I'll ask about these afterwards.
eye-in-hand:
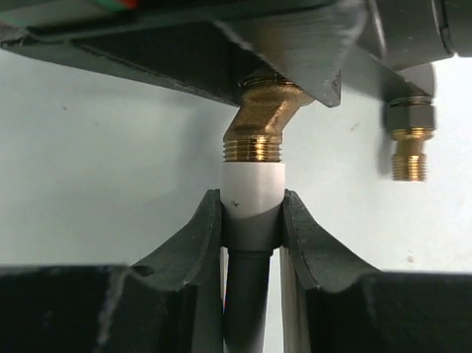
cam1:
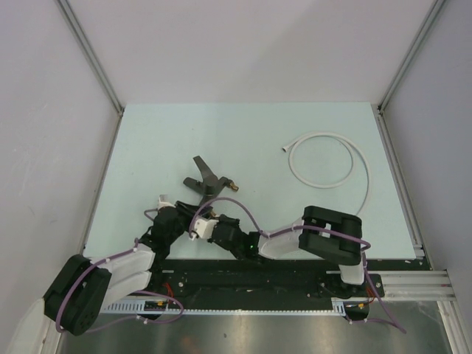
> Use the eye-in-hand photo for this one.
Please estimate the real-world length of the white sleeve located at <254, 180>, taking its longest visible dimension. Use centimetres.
Around 2.7 cm
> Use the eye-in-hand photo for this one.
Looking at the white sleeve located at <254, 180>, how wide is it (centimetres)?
Around 1.8 cm
